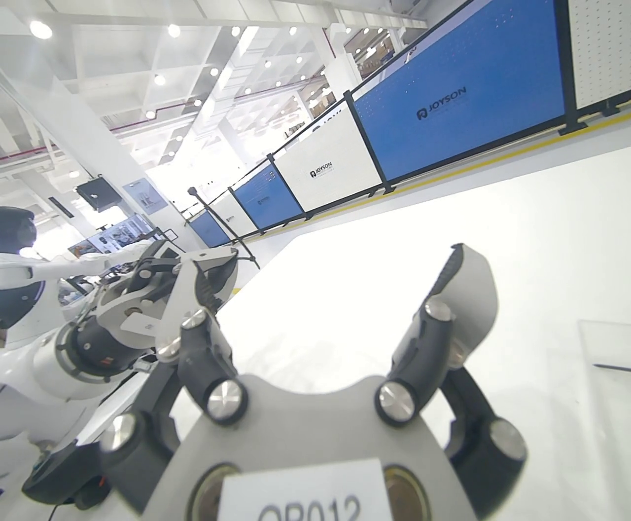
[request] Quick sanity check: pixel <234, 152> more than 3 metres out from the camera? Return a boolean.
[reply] True
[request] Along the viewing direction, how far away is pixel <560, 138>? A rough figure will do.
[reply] 1.6 metres.
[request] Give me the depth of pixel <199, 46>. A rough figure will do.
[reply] 4.2 metres.
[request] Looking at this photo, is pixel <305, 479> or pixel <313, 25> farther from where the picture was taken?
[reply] Pixel <313, 25>.
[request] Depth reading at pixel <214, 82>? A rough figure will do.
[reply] 5.2 metres.
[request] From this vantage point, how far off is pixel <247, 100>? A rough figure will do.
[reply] 5.6 metres.
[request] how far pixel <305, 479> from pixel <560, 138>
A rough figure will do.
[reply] 2.4 metres.
